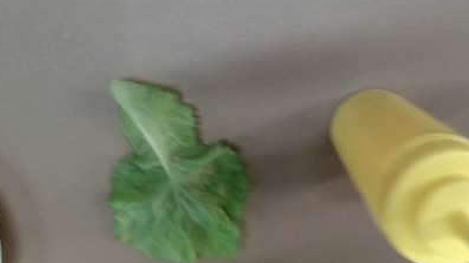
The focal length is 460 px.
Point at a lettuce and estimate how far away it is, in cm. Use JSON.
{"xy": [176, 186], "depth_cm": 36.5}
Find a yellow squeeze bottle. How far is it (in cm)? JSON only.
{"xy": [429, 194], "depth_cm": 20.2}
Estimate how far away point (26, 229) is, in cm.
40.2
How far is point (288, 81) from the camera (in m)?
0.360
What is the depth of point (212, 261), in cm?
40.7
